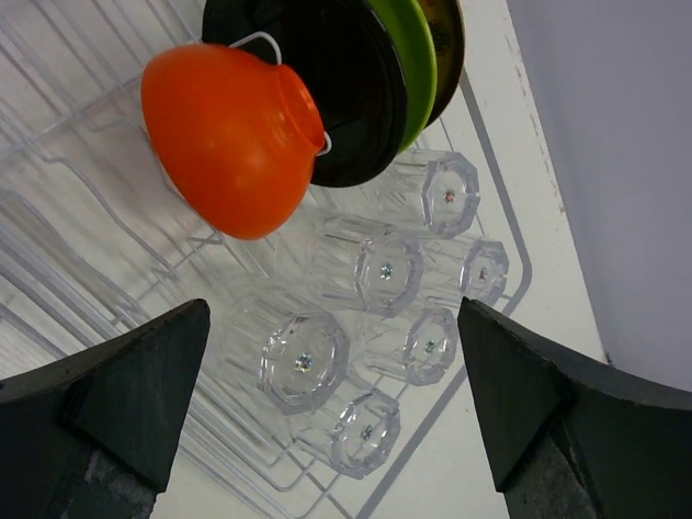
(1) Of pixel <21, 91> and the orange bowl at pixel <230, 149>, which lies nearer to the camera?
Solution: That would be the orange bowl at pixel <230, 149>.
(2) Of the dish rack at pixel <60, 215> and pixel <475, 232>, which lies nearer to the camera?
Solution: That would be the dish rack at pixel <60, 215>.
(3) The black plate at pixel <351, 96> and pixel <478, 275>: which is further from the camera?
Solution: Pixel <478, 275> is further.
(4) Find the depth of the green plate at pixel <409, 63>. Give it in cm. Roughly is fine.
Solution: I'd say 25 centimeters.
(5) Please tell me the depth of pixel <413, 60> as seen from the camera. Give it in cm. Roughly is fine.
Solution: It's about 25 centimeters away.
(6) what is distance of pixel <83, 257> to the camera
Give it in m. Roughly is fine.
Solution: Roughly 0.28 meters.
